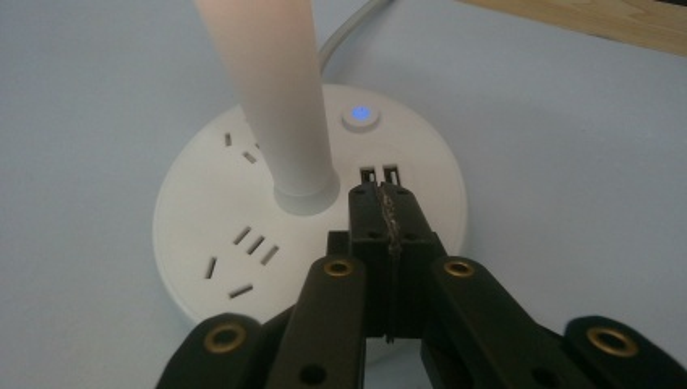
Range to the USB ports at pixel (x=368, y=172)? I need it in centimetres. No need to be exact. 13 centimetres
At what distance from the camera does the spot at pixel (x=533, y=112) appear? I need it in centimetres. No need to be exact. 18 centimetres
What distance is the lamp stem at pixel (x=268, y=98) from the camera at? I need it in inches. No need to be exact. 3 inches
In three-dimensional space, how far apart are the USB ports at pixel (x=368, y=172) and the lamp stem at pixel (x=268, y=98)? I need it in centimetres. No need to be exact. 6 centimetres
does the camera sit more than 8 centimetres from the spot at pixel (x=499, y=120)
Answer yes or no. yes
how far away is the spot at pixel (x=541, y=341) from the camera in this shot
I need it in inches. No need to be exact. 2 inches
